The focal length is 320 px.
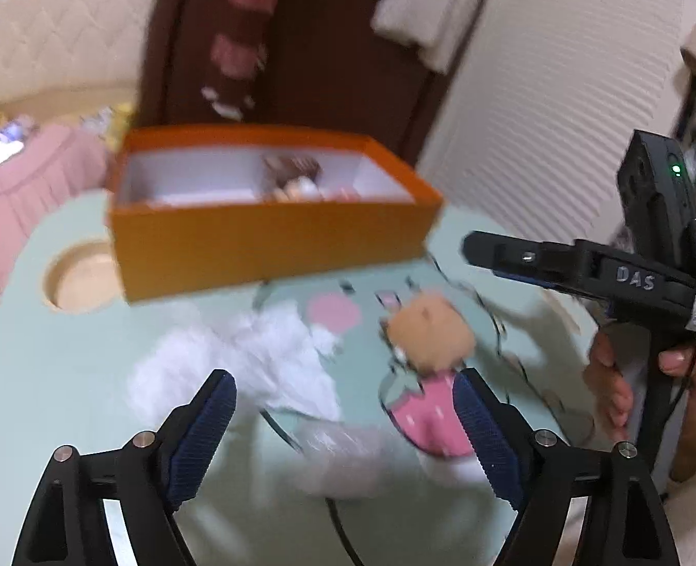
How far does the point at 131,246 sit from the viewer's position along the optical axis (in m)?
0.148

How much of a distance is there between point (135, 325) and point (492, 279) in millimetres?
338

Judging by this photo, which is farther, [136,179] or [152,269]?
[136,179]

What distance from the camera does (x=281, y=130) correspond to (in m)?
0.261

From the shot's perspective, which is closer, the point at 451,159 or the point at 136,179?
the point at 136,179

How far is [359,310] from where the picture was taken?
231 millimetres

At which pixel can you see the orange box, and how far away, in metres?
(262, 241), 0.197 metres

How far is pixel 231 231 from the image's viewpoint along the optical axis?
180 mm

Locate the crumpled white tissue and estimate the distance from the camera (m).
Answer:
[252,364], 0.169 m

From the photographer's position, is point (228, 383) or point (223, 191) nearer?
point (228, 383)

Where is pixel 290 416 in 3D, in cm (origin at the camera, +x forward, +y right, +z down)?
(15.5, -3.0, 7.0)

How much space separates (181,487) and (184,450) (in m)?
0.010

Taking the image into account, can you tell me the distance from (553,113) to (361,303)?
0.671 metres

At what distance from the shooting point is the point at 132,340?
0.503 ft

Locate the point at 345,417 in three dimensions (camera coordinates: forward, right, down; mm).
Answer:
(164, -1, 73)

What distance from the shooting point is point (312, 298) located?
0.738 feet

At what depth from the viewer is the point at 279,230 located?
0.650 ft

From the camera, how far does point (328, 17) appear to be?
549mm

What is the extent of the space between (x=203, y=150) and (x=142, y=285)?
0.133 m

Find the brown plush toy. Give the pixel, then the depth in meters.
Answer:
(430,336), 0.191 meters

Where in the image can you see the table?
(35, 391)
